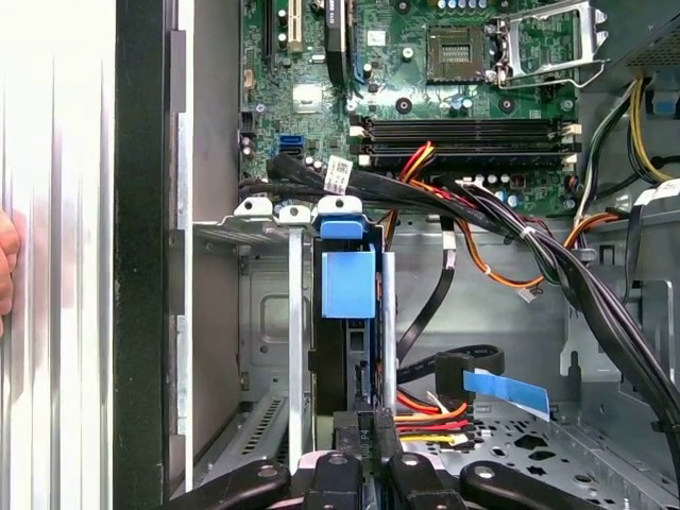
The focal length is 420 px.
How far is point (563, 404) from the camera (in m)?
0.313
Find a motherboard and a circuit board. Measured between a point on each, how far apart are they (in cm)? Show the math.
Motherboard: at (362, 82), depth ≈ 30.4 cm
Circuit board: at (414, 47), depth ≈ 30.7 cm
Difference across the image ≈ 4.7 cm
Depth difference = 30.7 - 30.4 = 0.3 cm
Total distance = sqrt(difference across the image^2 + depth difference^2) = sqrt(4.7^2 + 0.3^2) = 4.7 cm
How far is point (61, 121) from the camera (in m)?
0.333
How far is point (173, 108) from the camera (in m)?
0.157
